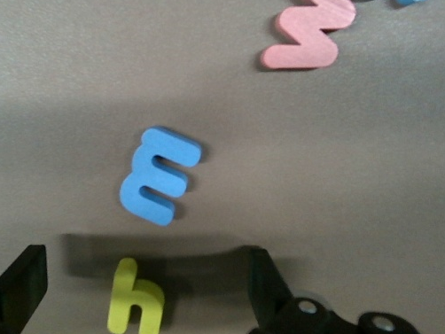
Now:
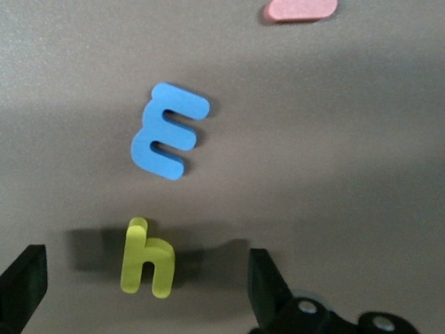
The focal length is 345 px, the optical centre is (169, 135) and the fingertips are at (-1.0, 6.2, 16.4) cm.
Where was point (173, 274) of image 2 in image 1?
[161, 318]
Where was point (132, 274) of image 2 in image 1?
[119, 315]
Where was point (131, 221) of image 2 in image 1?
[120, 261]
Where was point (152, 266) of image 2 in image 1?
[139, 309]
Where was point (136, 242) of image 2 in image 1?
[124, 284]
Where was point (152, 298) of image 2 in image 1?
out of view
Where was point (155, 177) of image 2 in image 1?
[144, 221]
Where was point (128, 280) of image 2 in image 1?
[115, 321]
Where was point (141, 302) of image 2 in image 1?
out of view
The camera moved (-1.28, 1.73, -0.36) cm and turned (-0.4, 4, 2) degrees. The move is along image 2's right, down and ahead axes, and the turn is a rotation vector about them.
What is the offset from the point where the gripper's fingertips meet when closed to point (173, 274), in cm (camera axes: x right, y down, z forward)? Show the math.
In image 1: (161, 318)
Lens distortion: small
Corrected for the turn = (161, 318) rotated by (0.4, -4, -2) degrees = (143, 316)
Parallax in y = 316 − 274 = 42 px
Pixels from centre = 316 − 135 = 181 px
Depth = (focal length × move down − pixels from centre × move ahead) ÷ parallax = (345 × 1.73 − 181 × (-0.36)) ÷ 42 = (596.85 − (-65.16)) ÷ 42 = 662.01 ÷ 42 = 15.8 cm
Right of the camera = (x − centre x) × depth ÷ focal length = (173 − 169) × 15.8 ÷ 345 = 0.2 cm
Down from the camera = (y − centre y) × depth ÷ focal length = (274 − 135) × 15.8 ÷ 345 = 6.4 cm
From the fingertips = (right, down, depth) − fingertips = (0.2, 6.4, 15.8) − (-1.0, 6.2, 16.4) = (1.2, 0.2, -0.6) cm
Between the fingers? yes
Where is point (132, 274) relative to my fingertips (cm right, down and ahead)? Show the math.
In image 1: (119, 315)
Lens distortion: small
Corrected for the turn = (119, 315) rotated by (0.4, -4, -2) degrees = (101, 316)
Parallax in y = 316 − 274 = 42 px
Pixels from centre = 316 − 135 = 181 px
Depth = (focal length × move down − pixels from centre × move ahead) ÷ parallax = (345 × 1.73 − 181 × (-0.36)) ÷ 42 = (596.85 − (-65.16)) ÷ 42 = 662.01 ÷ 42 = 15.8 cm
Right of the camera = (x − centre x) × depth ÷ focal length = (132 − 169) × 15.8 ÷ 345 = -1.7 cm
Down from the camera = (y − centre y) × depth ÷ focal length = (274 − 135) × 15.8 ÷ 345 = 6.4 cm
From the fingertips = (right, down, depth) − fingertips = (-1.7, 6.4, 15.8) − (-1.0, 6.2, 16.4) = (-0.7, 0.2, -0.6) cm
Between the fingers? yes
